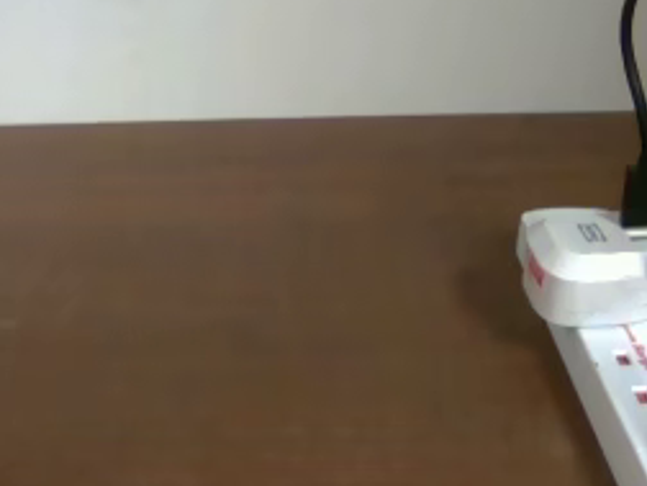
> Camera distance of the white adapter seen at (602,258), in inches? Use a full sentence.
The distance from the camera to the white adapter seen at (602,258) is 14 inches.
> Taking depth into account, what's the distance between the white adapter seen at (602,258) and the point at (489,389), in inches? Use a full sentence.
As the crow flies, the white adapter seen at (602,258) to the point at (489,389) is 3 inches.
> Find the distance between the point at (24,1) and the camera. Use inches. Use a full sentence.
The camera sees the point at (24,1) at a depth of 22 inches.
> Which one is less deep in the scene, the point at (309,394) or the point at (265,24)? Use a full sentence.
For the point at (309,394) versus the point at (265,24), closer to the camera is the point at (309,394).
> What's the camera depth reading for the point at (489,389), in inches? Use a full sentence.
The camera depth at the point at (489,389) is 15 inches.
